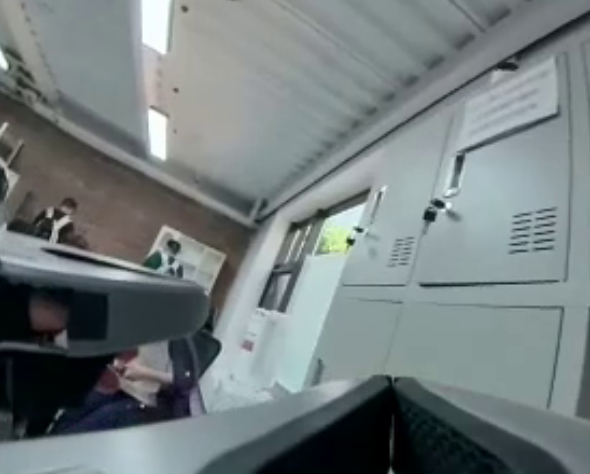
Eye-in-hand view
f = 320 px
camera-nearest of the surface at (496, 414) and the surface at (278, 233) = the surface at (496, 414)
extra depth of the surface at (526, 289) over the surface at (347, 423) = 228mm
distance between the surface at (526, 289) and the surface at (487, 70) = 1496mm
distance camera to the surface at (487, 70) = 1296mm
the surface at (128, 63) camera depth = 2841mm
